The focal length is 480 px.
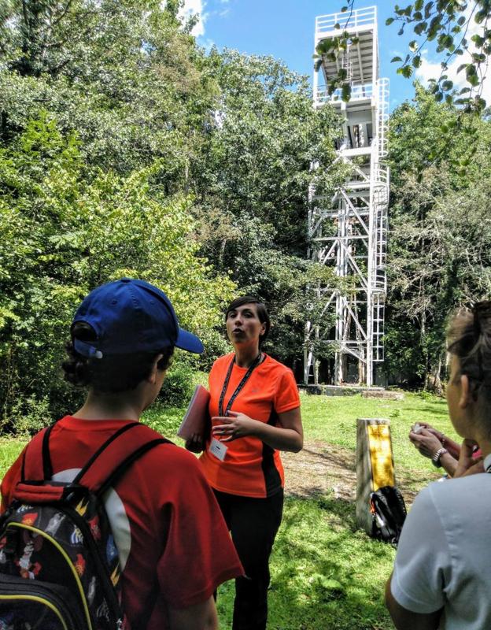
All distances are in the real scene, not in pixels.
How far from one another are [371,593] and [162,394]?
1131 cm

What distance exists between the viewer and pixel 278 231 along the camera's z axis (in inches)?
947

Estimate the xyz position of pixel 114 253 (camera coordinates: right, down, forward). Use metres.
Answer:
(-2.77, -1.29, 10.13)

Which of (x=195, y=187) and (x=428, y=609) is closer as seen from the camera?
(x=428, y=609)

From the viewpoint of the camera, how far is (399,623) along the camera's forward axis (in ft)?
4.20

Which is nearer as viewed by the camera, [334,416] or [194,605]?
[194,605]

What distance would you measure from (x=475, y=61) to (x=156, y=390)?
12.3ft

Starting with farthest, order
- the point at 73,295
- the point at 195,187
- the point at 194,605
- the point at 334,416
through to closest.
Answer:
the point at 195,187 → the point at 334,416 → the point at 73,295 → the point at 194,605

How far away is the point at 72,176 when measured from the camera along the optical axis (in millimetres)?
10125

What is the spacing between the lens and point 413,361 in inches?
986

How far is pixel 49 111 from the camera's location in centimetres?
1516

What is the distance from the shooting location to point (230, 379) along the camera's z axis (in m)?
2.90

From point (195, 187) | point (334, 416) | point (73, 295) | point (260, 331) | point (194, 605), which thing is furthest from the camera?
point (195, 187)

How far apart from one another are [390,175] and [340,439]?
22.7 m

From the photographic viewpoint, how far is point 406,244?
25156 millimetres

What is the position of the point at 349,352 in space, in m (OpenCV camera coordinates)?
(5.07, 1.82, 23.34)

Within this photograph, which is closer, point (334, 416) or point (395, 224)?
point (334, 416)

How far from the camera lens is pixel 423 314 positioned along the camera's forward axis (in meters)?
24.1

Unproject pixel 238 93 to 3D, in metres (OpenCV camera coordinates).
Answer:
(-0.37, -12.40, 26.86)

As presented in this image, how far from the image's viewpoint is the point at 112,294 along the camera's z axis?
1.37m

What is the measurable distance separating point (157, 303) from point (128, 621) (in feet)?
2.65

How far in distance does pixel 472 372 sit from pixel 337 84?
314cm

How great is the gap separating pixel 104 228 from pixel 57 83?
9.28 m
